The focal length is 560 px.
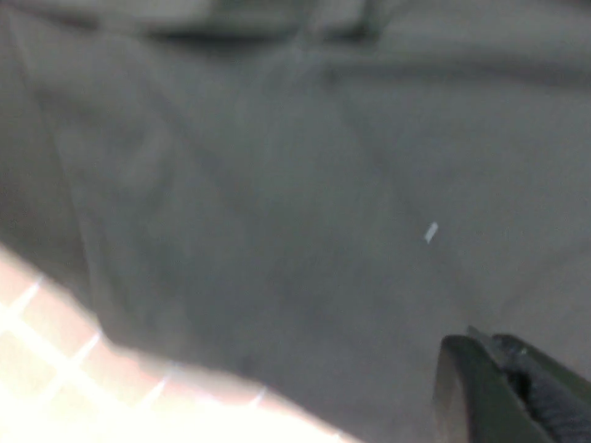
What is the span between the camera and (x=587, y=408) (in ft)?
0.30

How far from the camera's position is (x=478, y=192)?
334mm

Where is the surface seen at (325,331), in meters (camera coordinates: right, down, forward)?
(0.018, 0.064, 0.325)

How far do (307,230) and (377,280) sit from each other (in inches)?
1.97

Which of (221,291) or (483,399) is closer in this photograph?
(483,399)

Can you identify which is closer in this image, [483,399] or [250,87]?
[483,399]

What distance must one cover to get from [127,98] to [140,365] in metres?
0.16

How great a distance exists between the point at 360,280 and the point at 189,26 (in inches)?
7.16

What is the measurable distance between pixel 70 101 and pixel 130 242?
9.1cm

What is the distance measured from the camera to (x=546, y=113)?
0.34 meters

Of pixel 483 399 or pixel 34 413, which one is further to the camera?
pixel 34 413

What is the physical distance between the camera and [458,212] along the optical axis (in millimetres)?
332

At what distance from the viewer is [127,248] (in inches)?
12.54

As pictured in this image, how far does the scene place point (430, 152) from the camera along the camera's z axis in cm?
33.4

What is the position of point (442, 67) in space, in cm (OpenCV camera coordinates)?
(8.7, -9.1, 33.8)

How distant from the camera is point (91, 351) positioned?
0.32 metres

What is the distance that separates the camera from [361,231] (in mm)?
329

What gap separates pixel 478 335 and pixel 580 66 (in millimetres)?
170

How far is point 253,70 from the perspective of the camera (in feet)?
1.09

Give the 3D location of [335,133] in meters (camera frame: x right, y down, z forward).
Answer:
(0.023, -0.052, 0.332)

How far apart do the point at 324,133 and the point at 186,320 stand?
0.447ft
